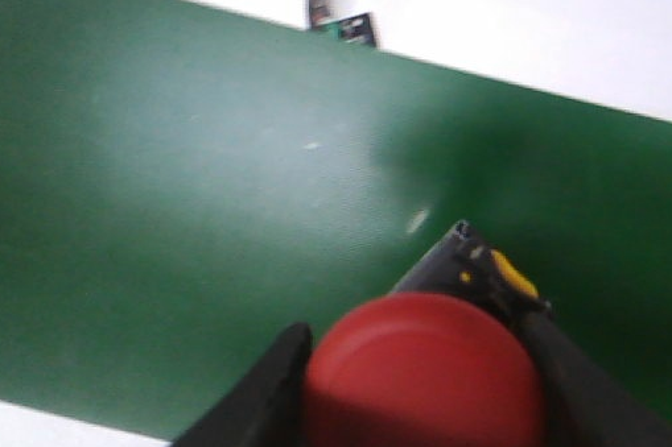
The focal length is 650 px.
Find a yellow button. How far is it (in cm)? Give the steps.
Pixel: (514, 277)
Endpoints: (492, 255), (534, 297)
Size in pixels = √((534 - 492)² + (297 - 255)²) = 59 px
True size ≈ 1.1 cm
Depth = focal length × true size / size in pixels = 650 × 1.1 / 59 = 12.1 cm
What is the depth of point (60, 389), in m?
0.229
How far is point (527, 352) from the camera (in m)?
0.099
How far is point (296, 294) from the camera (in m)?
0.225
